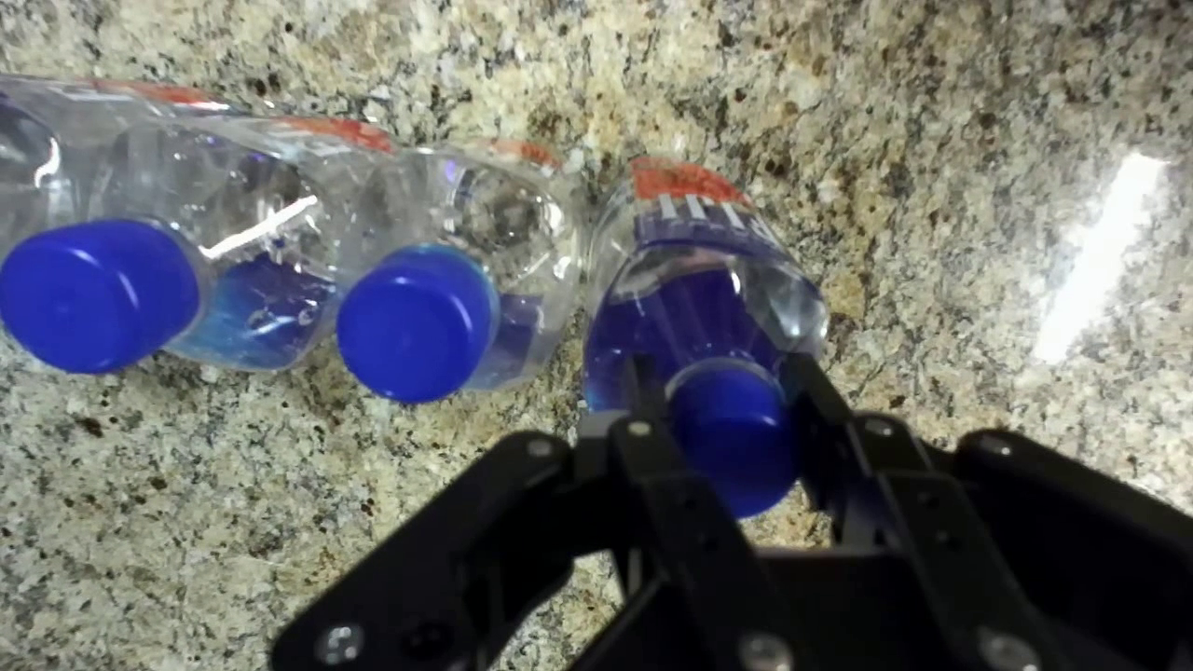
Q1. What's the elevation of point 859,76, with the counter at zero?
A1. 0.00 m.

